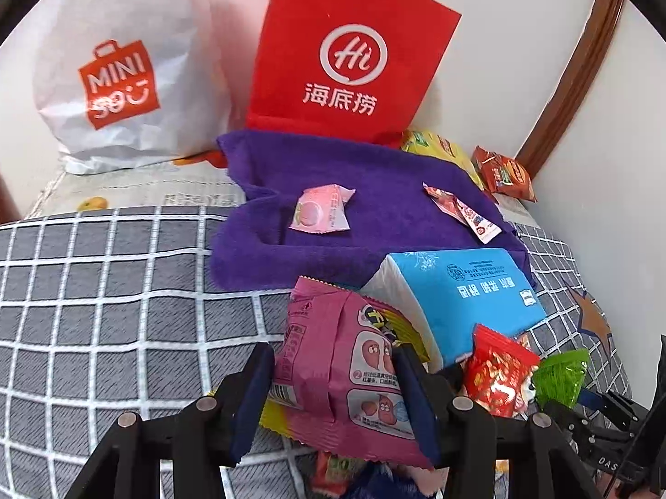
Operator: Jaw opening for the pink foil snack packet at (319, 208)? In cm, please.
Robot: 4.5
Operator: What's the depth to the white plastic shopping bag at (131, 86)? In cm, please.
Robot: 17.8
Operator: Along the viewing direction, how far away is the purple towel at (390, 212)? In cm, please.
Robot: 31.5
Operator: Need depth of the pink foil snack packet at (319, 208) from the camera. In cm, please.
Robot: 25.2
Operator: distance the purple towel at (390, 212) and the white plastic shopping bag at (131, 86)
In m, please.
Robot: 0.325
